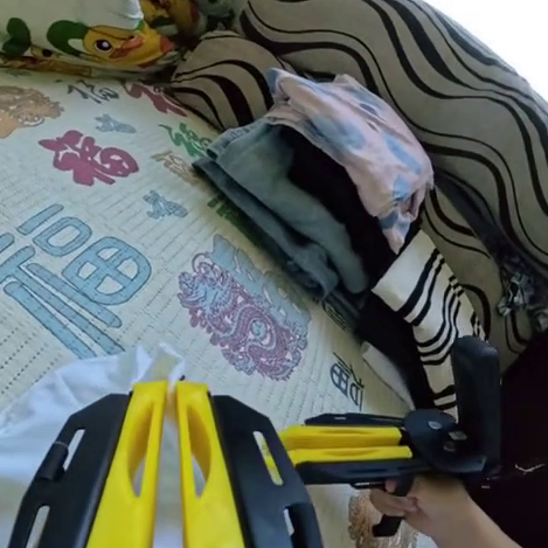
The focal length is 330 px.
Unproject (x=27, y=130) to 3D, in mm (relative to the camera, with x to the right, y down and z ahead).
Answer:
(-335, -246, 388)

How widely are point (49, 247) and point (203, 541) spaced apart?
1.059ft

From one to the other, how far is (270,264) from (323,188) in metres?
0.152

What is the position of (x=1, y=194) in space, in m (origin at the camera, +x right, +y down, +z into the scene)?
(-0.288, -0.114, 0.286)

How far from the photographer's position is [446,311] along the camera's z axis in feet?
1.858

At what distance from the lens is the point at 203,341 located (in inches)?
12.81

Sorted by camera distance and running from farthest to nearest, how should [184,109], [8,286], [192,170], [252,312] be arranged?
[184,109] → [192,170] → [252,312] → [8,286]

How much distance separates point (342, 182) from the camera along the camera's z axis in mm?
516

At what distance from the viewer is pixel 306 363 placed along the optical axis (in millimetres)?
411

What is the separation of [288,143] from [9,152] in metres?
0.409

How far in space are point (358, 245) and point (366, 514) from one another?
383mm

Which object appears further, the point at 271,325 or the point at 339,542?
the point at 271,325

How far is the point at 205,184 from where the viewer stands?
1.797ft

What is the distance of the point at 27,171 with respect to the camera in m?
0.332

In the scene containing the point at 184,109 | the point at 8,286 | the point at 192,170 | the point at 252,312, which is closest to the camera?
the point at 8,286

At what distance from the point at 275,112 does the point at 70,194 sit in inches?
13.24

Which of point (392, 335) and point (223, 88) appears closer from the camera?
point (392, 335)

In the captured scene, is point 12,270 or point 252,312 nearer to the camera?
point 12,270

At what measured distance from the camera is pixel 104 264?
310 millimetres

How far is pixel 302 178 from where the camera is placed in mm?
542

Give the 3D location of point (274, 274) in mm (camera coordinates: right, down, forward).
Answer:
(0, 0, 491)

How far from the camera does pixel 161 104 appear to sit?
27.50 inches

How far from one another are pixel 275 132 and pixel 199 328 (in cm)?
36.2
